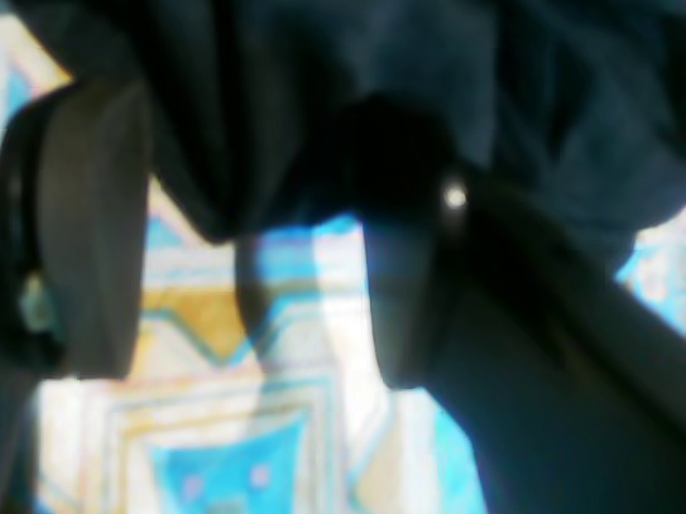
1. Need to know if the surface at (28, 507) is further from the camera than the surface at (541, 22). True or false?
false
2. Which sits closer to the camera, the surface at (345, 366) or the surface at (71, 1), in this frame? Answer in a sentence.
That's the surface at (71, 1).
3. What is the depth value of the surface at (265, 4) (inches)? Roughly is fine. Tell me briefly.
5 inches or so.
4. Where along the depth axis is the surface at (327, 335), counting from the camera (inches)? Roughly is fine. Tell me briefly.
5 inches from the camera.
